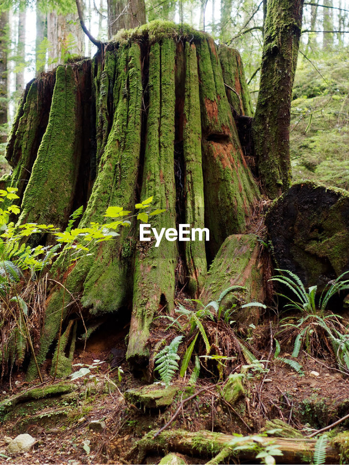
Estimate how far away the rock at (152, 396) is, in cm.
230.9
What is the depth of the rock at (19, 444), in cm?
241.4
